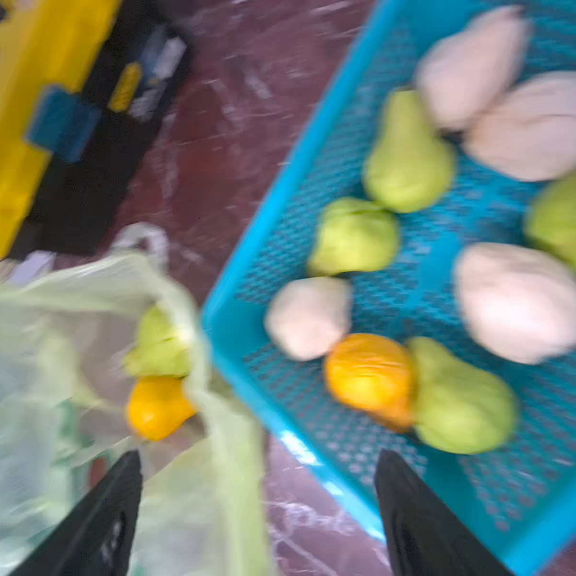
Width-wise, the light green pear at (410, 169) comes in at 6.5 centimetres.
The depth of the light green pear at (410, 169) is 25.9 centimetres.
